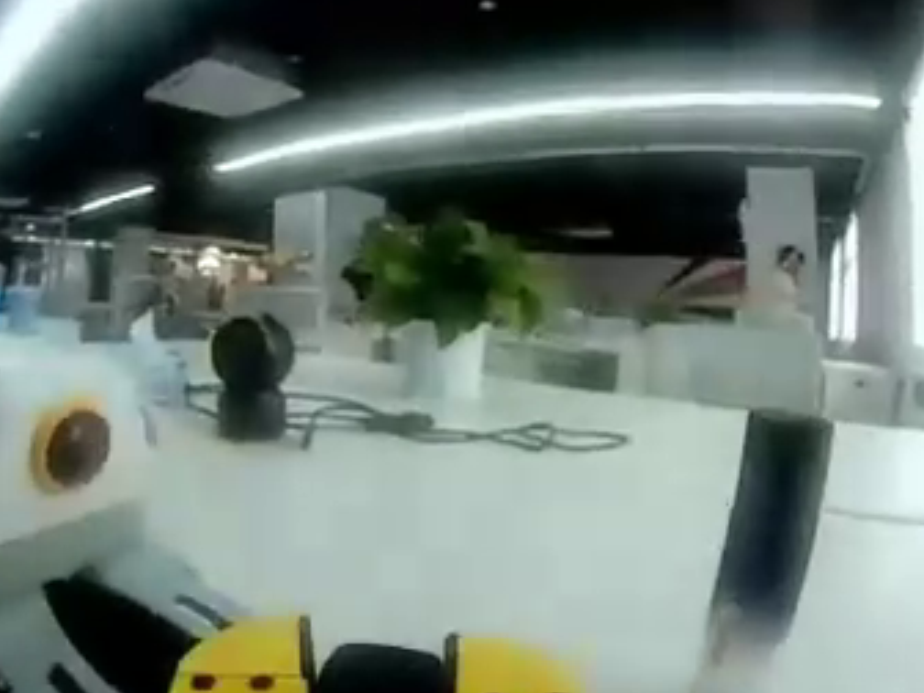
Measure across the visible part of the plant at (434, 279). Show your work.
Physical size: about 29.2 cm
Endpoints: (368, 285), (541, 270)
Apparent size = sqrt((541 - 368)^2 + (285 - 270)^2) = 174 px
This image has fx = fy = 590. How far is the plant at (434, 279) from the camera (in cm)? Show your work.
Depth = focal length * physical size / apparent size = 590 * 29.2 / 174 = 99.0 cm
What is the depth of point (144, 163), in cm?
492.3
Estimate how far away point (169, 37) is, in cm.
307.7
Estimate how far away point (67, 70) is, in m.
3.26
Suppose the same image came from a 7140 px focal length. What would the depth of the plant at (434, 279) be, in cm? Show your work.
Depth = focal length * physical size / apparent size = 7140 * 29.2 / 174 = 1198.2 cm
